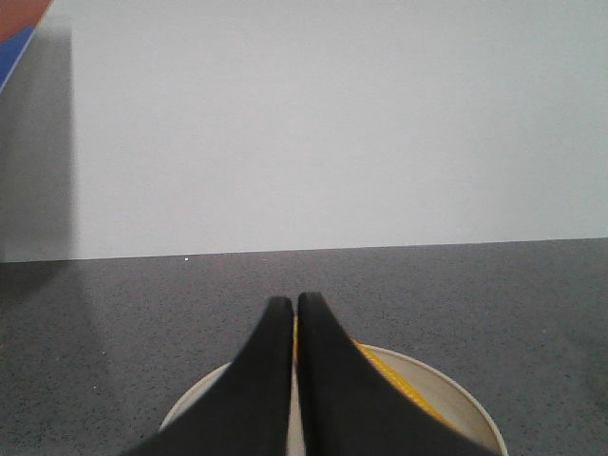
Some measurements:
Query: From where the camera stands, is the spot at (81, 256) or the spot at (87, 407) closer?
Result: The spot at (87, 407)
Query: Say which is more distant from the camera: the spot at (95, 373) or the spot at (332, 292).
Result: The spot at (332, 292)
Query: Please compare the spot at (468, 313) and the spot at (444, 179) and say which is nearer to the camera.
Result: The spot at (468, 313)
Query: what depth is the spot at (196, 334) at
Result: 45.6 centimeters
